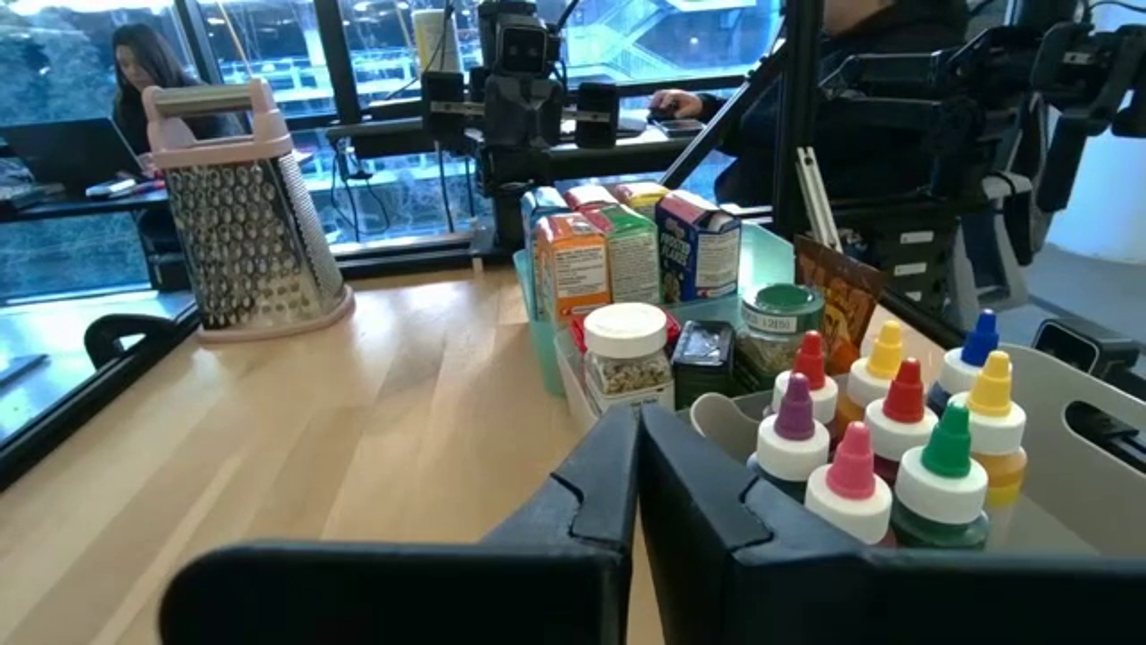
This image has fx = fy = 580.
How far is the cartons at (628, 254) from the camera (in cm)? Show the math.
Actual size ≈ 3.8 cm
Endpoints: (609, 261), (657, 245)
Apparent size = √((657 - 609)² + (261 - 245)²) = 51 px
Depth = focal length · actual size / apparent size = 580 · 3.8 / 51 = 43.2 cm
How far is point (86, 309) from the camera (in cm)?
320.6
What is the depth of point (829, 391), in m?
0.254
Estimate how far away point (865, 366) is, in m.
0.273
